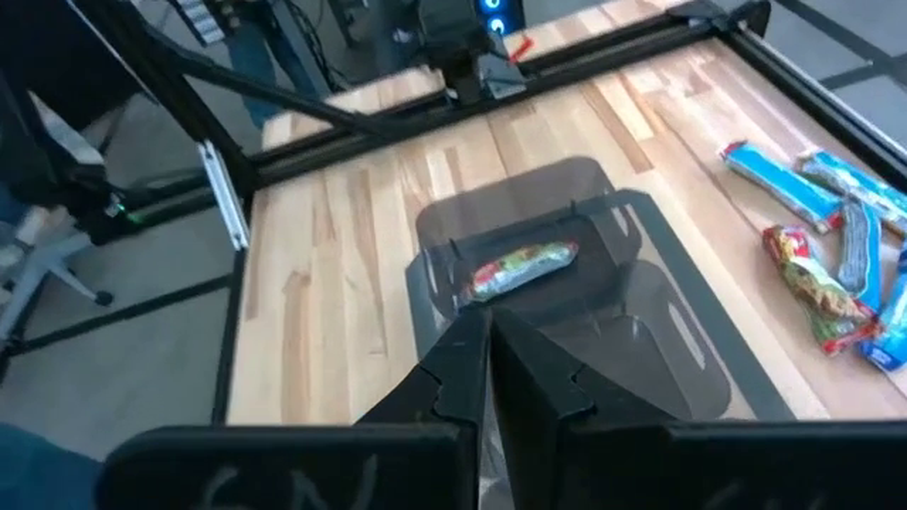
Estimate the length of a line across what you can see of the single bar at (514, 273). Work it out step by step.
True size ≈ 3.8 cm
Edges: (506, 253), (520, 286)
Size in pixels = sqrt((520 - 506)^2 + (286 - 253)^2) = 36 px
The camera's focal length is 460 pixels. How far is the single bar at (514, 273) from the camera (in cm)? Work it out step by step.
Depth = focal length * true size / size in pixels = 460 * 3.8 / 36 = 48.6 cm
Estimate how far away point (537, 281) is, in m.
0.488
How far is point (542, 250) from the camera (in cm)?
48.4
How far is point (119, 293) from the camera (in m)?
1.939
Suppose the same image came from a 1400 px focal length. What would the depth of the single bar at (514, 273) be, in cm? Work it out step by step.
Depth = focal length * true size / size in pixels = 1400 * 3.8 / 36 = 147.8 cm
